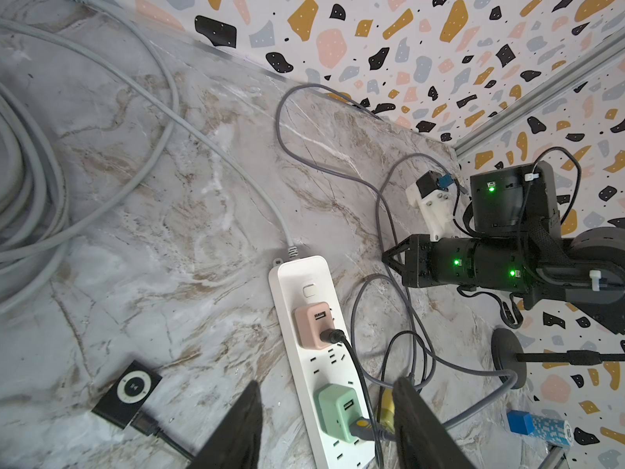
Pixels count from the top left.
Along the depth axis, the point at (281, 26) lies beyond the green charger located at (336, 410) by 153 millimetres.
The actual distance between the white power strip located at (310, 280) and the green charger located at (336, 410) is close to 131 millimetres.
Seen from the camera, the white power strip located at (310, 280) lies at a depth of 321 millimetres.
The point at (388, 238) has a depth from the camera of 462 millimetres.
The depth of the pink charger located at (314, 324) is 255 millimetres.
